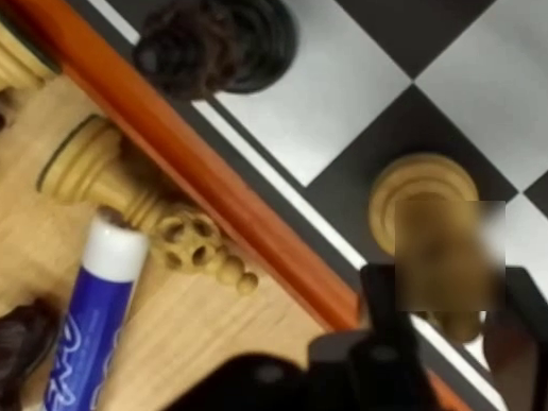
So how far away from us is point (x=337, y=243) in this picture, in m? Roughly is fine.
It's 0.21 m away.
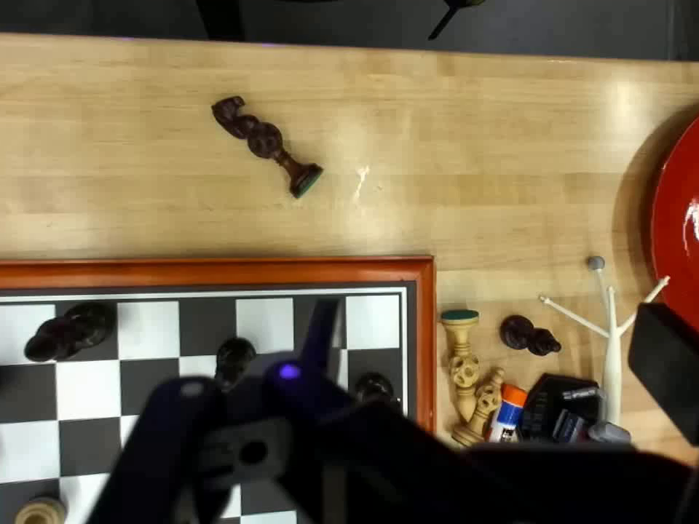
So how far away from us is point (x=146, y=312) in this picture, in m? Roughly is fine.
It's 0.39 m away.
